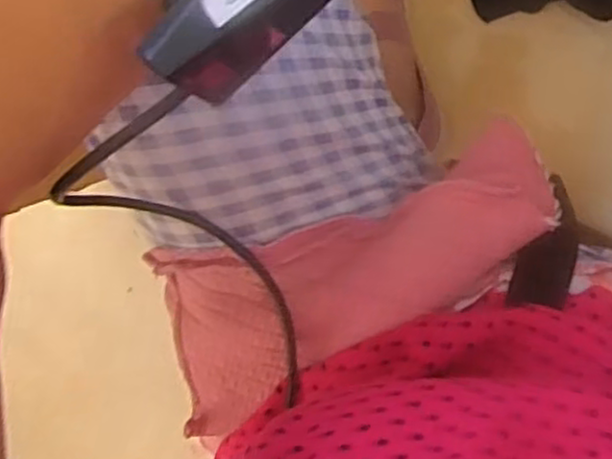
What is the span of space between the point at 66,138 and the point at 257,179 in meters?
0.096

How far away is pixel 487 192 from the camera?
349 millimetres

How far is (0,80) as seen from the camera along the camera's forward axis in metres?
0.237

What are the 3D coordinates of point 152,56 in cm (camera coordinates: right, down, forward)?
(-4.8, -5.6, 23.9)

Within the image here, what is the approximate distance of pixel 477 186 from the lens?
0.352 meters

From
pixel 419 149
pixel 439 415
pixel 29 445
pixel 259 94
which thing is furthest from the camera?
pixel 29 445

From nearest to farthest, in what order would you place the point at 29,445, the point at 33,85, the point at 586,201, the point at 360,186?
the point at 33,85 < the point at 360,186 < the point at 586,201 < the point at 29,445

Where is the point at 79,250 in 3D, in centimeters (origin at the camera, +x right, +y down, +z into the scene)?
(-26.4, 2.2, 92.5)

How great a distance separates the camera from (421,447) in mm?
269

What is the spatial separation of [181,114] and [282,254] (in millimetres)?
92

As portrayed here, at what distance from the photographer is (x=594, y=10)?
66.5cm

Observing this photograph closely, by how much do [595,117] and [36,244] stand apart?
656 mm

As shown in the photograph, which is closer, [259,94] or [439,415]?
[439,415]

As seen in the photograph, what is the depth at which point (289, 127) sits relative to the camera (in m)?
0.350

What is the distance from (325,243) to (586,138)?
559 mm

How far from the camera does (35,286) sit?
89.8 cm

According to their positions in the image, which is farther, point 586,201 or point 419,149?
point 586,201

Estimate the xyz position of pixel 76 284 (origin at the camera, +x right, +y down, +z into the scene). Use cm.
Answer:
(-27.1, 6.4, 94.2)

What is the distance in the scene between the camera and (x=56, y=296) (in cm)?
93.0

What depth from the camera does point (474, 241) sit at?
1.150ft

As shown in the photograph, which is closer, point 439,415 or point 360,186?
point 439,415

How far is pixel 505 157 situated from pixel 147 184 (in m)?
0.190

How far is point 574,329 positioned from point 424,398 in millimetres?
92
